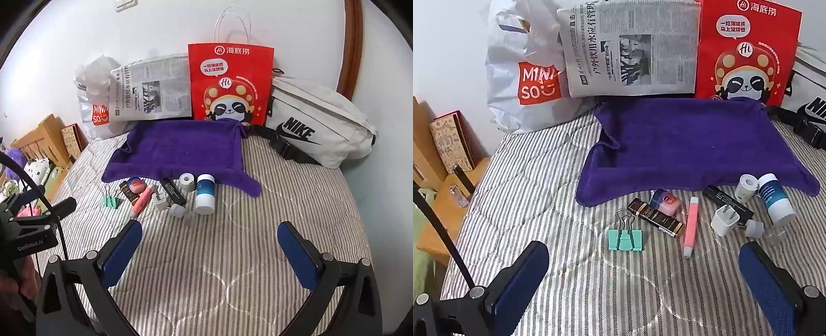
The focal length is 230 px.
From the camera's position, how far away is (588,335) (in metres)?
0.195

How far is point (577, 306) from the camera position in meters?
0.221

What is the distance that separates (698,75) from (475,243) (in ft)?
1.689

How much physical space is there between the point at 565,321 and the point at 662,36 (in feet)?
1.573

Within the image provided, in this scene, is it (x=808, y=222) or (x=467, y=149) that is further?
(x=467, y=149)

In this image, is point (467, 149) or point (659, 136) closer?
point (659, 136)

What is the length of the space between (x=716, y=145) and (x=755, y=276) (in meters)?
0.338

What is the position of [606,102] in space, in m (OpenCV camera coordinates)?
(-0.029, -0.134, 0.456)

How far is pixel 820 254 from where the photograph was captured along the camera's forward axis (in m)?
0.208

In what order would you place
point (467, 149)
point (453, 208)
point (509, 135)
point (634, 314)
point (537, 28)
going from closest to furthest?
1. point (634, 314)
2. point (537, 28)
3. point (509, 135)
4. point (453, 208)
5. point (467, 149)

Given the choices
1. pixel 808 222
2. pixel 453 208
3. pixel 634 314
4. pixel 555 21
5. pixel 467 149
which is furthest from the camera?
pixel 467 149

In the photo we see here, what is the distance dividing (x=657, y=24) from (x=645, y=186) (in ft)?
0.991

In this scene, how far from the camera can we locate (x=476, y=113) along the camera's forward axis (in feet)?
2.037

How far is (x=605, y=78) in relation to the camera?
402 mm

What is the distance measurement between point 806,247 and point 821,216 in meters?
0.077

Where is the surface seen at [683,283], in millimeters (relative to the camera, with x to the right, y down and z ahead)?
(71, 132, 228)

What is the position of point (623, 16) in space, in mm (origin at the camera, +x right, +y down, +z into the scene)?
(-1, -285, 360)

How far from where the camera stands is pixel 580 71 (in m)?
0.369

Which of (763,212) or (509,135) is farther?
(509,135)

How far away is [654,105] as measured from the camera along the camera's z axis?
45.4 centimetres

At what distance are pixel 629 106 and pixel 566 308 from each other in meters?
0.380

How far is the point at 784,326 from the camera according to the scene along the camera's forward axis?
0.159 feet

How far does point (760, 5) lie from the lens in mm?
298
